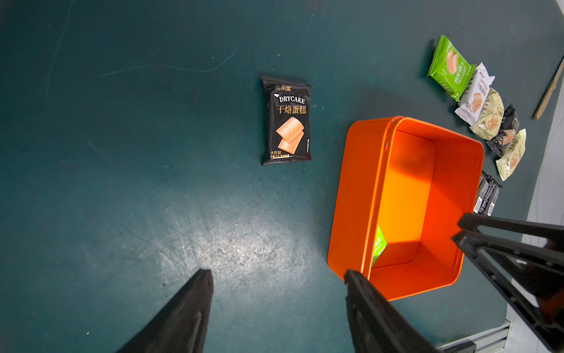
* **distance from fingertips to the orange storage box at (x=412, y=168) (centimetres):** 27.4
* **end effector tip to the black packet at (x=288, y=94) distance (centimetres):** 14.5
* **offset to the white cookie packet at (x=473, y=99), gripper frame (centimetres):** 30.5 right; 4.3 up; 26.2 forward
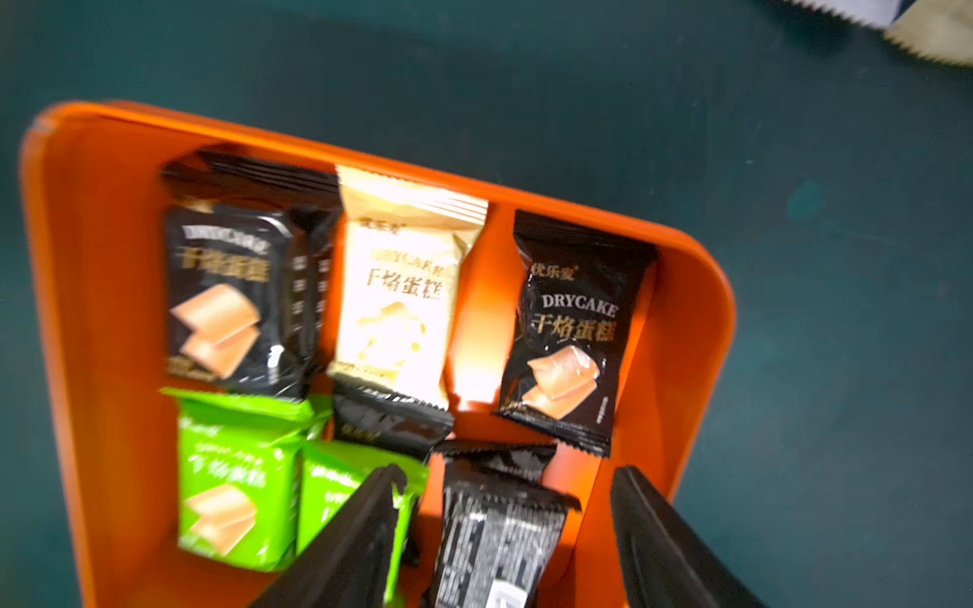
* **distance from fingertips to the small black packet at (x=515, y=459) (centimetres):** 5.3
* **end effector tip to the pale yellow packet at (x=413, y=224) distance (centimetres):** 9.0
